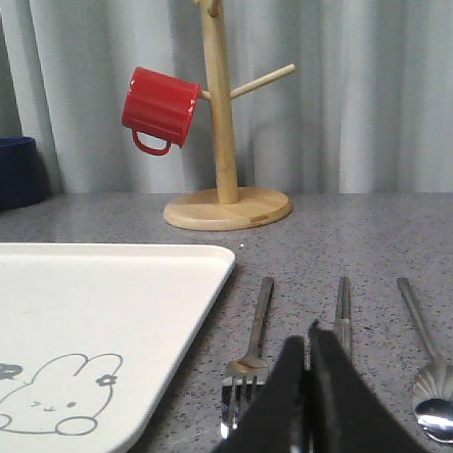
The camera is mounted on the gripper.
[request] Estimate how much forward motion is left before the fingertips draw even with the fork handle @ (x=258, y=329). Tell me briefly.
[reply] About 19.6 centimetres, forward only.
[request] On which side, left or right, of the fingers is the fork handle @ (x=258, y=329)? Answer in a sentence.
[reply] I'd say left.
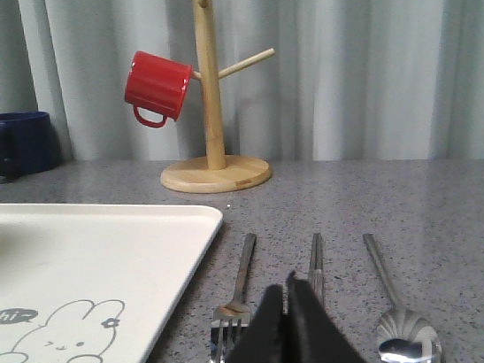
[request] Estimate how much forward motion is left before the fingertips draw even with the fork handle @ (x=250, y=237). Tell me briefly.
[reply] About 27.2 centimetres, forward only.
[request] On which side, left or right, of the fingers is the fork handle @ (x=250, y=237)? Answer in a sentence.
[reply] I'd say left.
